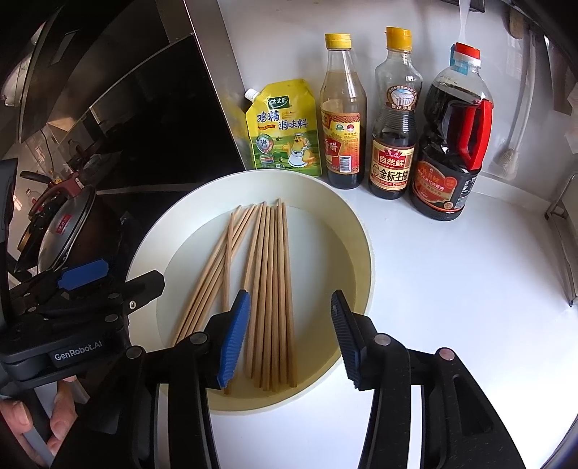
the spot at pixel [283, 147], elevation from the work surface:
2 inches.
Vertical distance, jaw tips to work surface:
5 inches.
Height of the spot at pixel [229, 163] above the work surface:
2 inches.
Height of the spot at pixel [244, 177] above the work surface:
3 inches.
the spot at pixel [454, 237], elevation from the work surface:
0 inches.
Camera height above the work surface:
10 inches.
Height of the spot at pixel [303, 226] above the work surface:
1 inch.
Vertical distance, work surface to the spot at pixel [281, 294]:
1 inch.
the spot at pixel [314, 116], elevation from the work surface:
4 inches.
